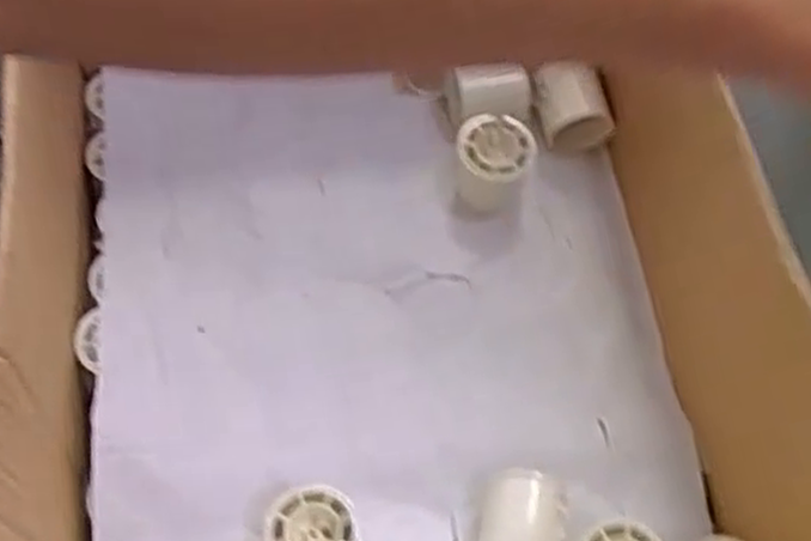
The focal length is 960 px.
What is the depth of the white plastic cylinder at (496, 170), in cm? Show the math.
Opposite edges: (488, 113), (488, 214)
Physical size ≈ 7.5 cm
Size in pixels = 214 - 113 = 101 px
Depth = focal length * physical size / size in pixels = 960 * 7.5 / 101 = 71.3 cm
